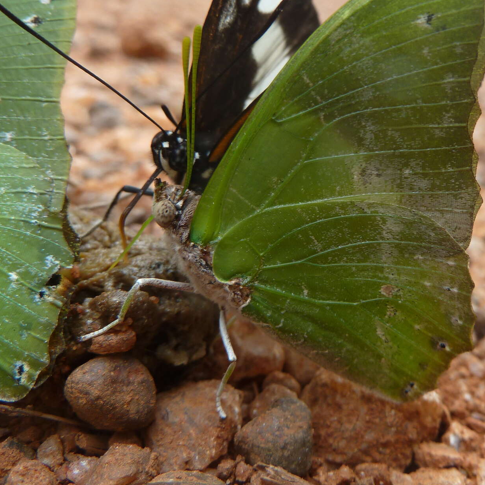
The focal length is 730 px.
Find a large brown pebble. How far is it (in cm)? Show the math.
Pixel: (366, 423)
Edge pixels: (301, 398), (436, 437)
Apparent span = sqrt((436 - 301)^2 + (437 - 398)^2) = 141 px
Physical span ≈ 1.3 cm
Depth = focal length * physical span / apparent span = 730 * 1.3 / 141 = 6.7 cm
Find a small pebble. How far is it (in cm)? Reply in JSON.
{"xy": [193, 425], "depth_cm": 6.2}
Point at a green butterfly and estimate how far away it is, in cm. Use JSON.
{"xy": [367, 167], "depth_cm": 6.3}
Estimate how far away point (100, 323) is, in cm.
6.3
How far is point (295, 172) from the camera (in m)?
0.06
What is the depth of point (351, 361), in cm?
6.6
